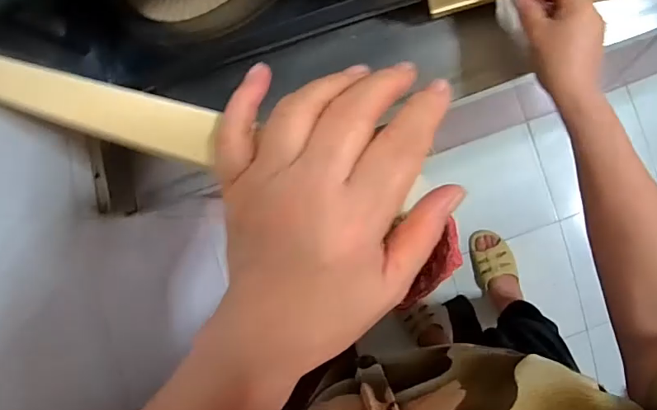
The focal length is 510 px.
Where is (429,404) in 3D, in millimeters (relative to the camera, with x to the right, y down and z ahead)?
(61, 125, 294)

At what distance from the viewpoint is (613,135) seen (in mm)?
337

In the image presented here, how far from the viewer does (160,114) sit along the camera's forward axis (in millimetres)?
246

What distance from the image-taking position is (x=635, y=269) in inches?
11.97

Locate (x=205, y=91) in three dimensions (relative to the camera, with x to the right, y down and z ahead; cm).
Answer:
(-14.7, -13.3, 58.4)

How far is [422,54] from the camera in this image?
0.508m

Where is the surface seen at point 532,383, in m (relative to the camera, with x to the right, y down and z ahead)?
(0.115, 0.105, 0.263)

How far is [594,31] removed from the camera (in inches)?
14.78

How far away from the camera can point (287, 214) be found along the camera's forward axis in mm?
203

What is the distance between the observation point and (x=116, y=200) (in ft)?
1.939

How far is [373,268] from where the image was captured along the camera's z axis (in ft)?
0.693

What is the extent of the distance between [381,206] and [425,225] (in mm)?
41

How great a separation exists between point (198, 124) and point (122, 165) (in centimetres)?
41.5

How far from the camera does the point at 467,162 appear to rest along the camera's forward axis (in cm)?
171.6
